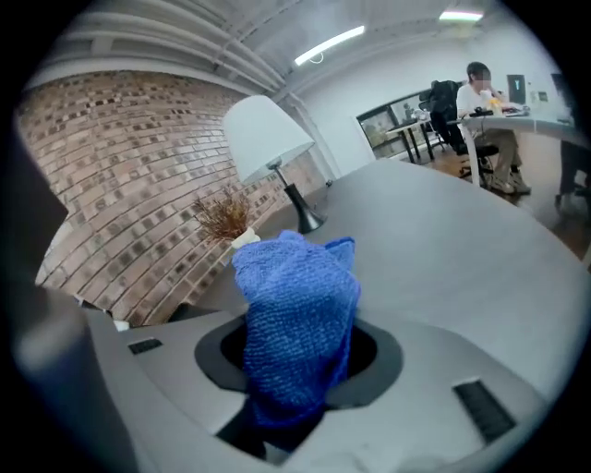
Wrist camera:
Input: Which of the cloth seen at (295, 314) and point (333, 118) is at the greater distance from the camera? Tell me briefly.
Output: Point (333, 118) lies farther out.
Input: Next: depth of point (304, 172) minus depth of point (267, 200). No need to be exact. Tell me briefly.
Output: Roughly 1.01 m farther from the camera.
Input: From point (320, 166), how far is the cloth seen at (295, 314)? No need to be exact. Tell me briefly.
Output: Close to 3.54 m.
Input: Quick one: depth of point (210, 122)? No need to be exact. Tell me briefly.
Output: The camera is 0.84 m from point (210, 122).
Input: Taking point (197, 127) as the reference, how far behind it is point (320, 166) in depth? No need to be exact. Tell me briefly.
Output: 2.41 m behind.
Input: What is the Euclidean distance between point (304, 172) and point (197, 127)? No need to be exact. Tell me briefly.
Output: Around 1.71 m, point to point.
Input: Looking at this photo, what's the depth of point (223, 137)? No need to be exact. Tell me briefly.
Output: Looks like 0.93 m.
